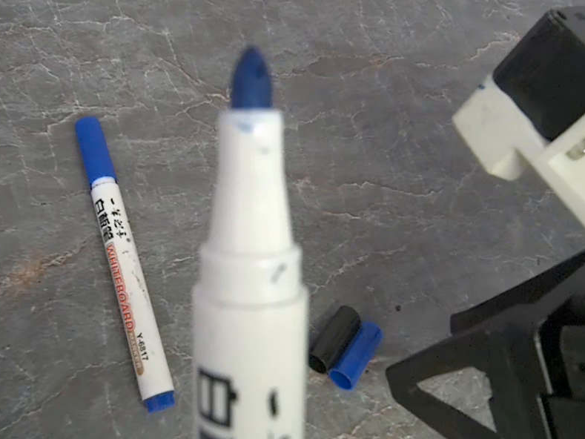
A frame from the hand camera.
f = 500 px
Is the spot at (369, 50) further back in the scene than the uncapped blue pen near (250, 310)? Yep.
Compared with the spot at (118, 394), is the spot at (288, 24) farther from the camera? Yep.
Figure out whether the spot at (373, 167) or the spot at (159, 354) is nearer the camera. Reply in plain English. I'd say the spot at (159, 354).
Would you say the spot at (144, 311) sits under 330 millimetres away from the camera? Yep.
Tell me how far into the scene the spot at (65, 308) sits, measured from the camera. Reply in plain English. It's 213 millimetres away.
